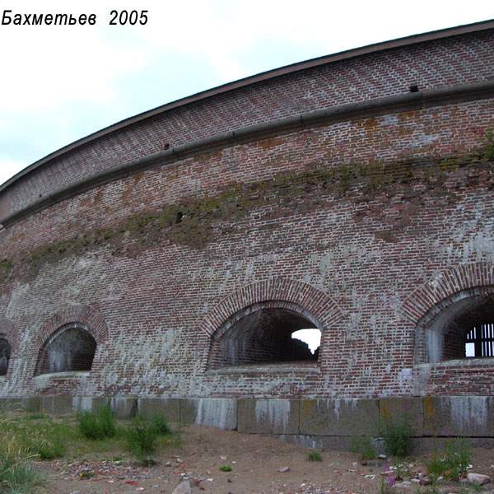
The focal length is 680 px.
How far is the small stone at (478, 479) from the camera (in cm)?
728.9
